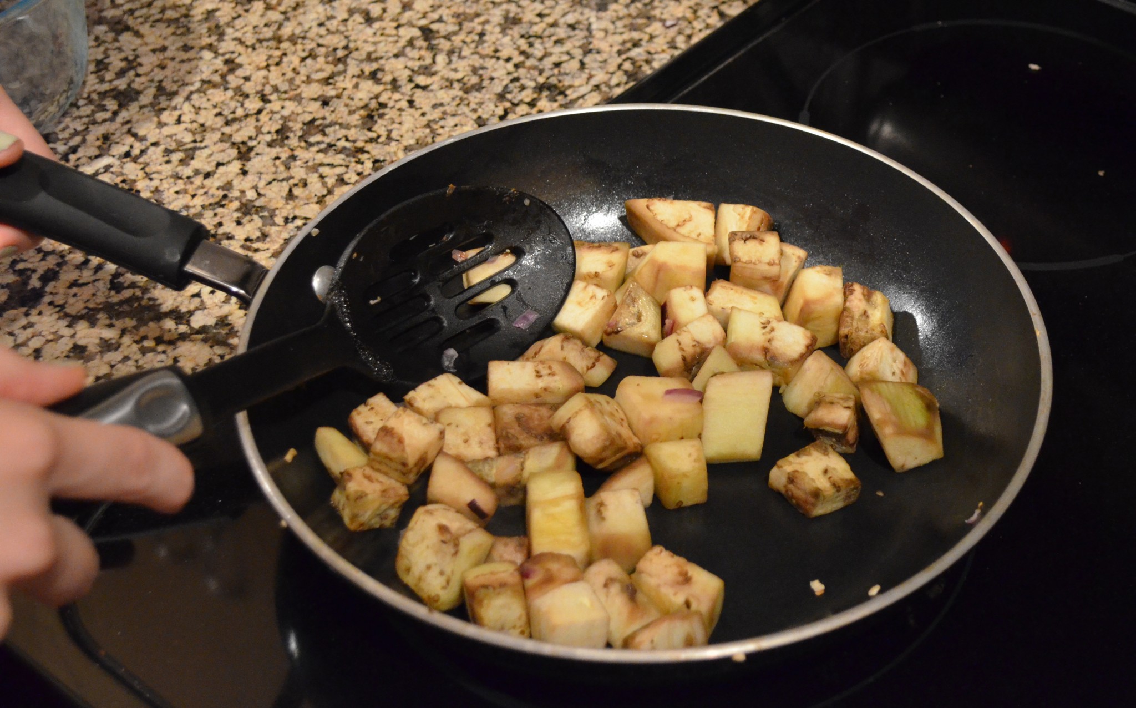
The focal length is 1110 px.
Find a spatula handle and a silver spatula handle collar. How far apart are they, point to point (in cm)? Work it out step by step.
Spatula handle: at (215, 385), depth ≈ 34.9 cm
Silver spatula handle collar: at (153, 408), depth ≈ 31.3 cm
Offset in the image plane ≈ 0.8 cm
Depth offset = 34.9 - 31.3 = 3.6 cm
Straight-line distance = √(offset in the image plane² + depth offset²) = √(0.8² + 3.6²) = 3.7 cm
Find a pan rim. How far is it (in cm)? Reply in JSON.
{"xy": [663, 655], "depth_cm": 32.4}
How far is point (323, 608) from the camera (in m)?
0.393
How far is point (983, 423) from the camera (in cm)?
43.7
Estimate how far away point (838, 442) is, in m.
0.436
